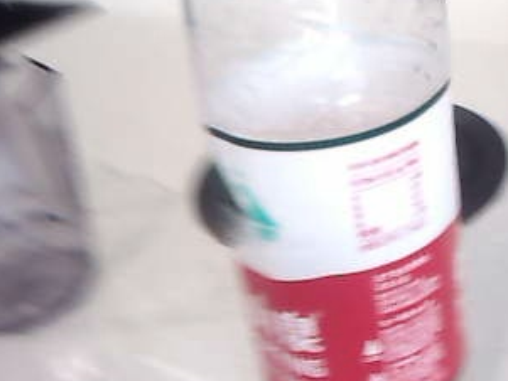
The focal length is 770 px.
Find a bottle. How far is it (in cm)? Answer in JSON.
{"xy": [316, 7], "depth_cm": 16.1}
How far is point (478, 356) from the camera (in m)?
0.280
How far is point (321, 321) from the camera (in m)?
0.194
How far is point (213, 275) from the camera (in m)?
0.347
